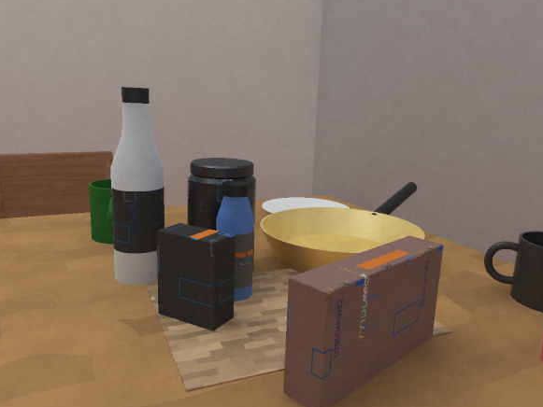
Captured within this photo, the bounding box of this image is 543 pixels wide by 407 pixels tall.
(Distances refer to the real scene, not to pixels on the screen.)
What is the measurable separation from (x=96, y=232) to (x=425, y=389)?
1.754 feet

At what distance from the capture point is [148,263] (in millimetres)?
584

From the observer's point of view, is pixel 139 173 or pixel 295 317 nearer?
pixel 295 317

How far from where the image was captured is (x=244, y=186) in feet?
1.71

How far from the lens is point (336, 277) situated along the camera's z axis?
0.36 meters

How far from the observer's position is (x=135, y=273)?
1.909 feet

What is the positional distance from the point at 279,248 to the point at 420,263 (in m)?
0.25

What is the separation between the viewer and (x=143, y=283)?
1.925 feet

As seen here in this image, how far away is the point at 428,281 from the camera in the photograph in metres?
0.44

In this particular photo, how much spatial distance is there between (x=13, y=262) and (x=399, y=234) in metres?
0.54

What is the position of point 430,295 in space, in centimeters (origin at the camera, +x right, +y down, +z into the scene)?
(15.2, 8.8, 44.7)

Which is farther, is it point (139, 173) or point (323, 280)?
point (139, 173)

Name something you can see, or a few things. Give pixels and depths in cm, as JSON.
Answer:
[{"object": "bottle", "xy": [136, 193], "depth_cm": 56.0}, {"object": "box", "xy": [358, 318], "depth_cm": 36.4}]

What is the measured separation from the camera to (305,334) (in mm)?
351

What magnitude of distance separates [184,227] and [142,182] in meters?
0.10

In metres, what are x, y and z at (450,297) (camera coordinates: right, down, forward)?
(0.219, 0.116, 0.572)

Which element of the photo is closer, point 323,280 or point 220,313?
point 323,280

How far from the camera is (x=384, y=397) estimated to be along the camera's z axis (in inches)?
14.87
